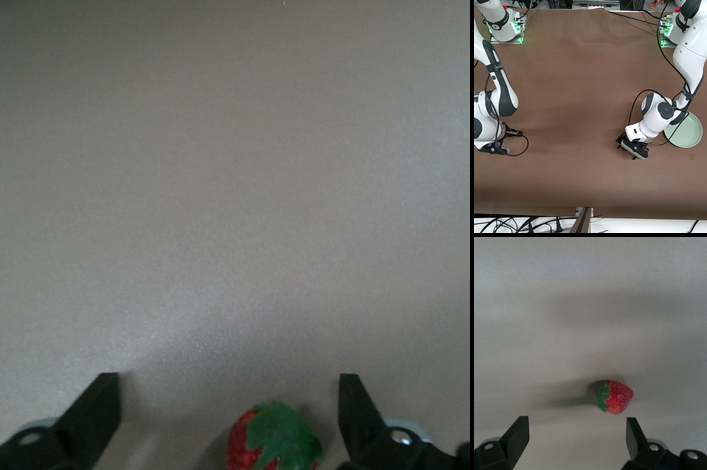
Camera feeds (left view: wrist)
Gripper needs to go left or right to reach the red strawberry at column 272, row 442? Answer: right
